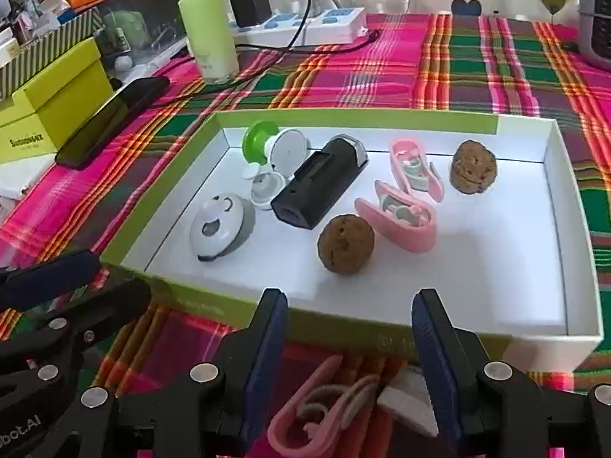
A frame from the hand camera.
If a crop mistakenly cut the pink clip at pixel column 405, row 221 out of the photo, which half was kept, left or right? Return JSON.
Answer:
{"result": "left"}
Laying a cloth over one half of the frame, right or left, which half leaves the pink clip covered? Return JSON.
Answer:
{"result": "right"}
